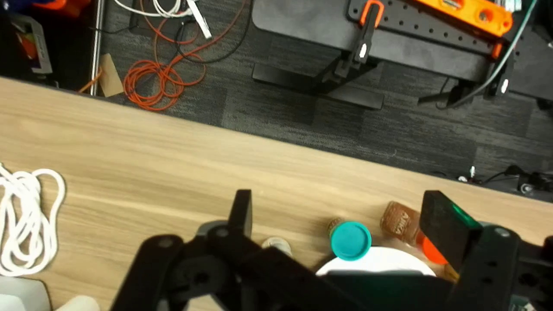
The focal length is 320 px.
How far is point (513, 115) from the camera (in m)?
1.608
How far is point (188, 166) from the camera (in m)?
0.420
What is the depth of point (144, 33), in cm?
146.6
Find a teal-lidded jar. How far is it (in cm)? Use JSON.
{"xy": [348, 232], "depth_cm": 39.0}
